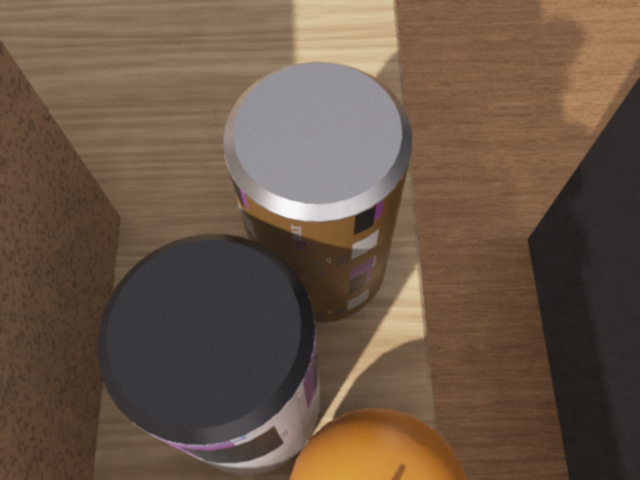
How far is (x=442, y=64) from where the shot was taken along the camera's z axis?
4.290 ft

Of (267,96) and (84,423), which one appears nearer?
(267,96)

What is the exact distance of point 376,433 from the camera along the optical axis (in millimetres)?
234

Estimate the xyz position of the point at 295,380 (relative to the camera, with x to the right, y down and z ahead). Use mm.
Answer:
(-7, 41, 184)

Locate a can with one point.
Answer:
[214, 352]

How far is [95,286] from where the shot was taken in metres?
0.30

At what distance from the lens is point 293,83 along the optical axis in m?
0.23

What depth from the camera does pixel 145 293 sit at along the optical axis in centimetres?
19.3

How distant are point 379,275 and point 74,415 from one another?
0.478 feet

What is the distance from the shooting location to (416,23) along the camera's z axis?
1.35 meters

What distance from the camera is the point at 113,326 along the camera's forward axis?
18.9 cm

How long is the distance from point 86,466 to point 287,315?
15.1 centimetres

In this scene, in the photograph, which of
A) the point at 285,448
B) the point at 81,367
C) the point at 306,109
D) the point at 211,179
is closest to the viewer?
the point at 306,109

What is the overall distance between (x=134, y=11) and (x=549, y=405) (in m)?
0.89

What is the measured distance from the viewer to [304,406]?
0.22 meters

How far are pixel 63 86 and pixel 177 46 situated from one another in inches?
2.84

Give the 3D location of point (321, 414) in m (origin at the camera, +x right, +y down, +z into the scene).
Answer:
(0.001, 0.082, 0.296)

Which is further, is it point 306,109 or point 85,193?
point 85,193
